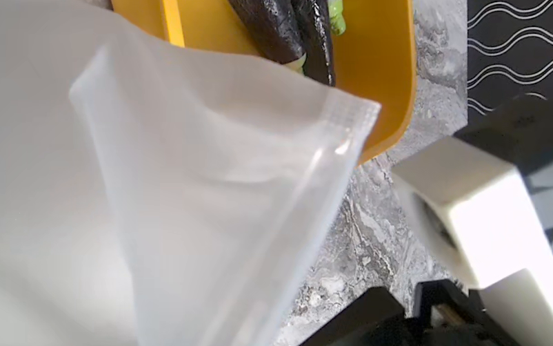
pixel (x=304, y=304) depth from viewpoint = 0.414 meters.
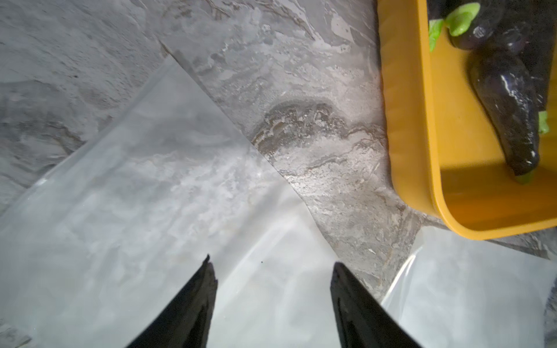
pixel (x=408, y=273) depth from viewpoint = 0.239 meters.
